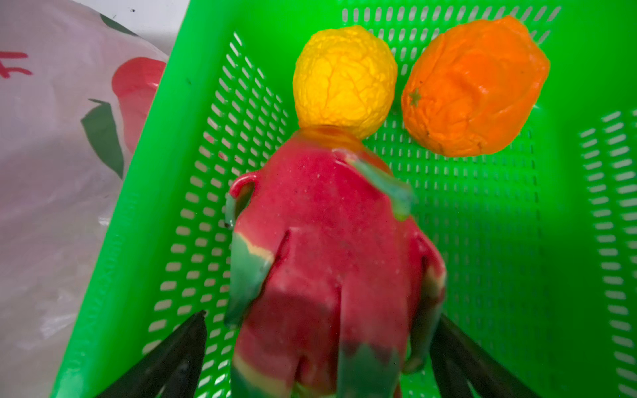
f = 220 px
Which side edge of the image is the small orange ball at (475, 86) not nearer to than the small yellow ball at (344, 79), right or left? Return JSON.
Answer: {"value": "left"}
From the wrist camera's view, which side of the small orange ball at (475, 86) faces away from the gripper: right or left? Return JSON.
Answer: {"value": "right"}
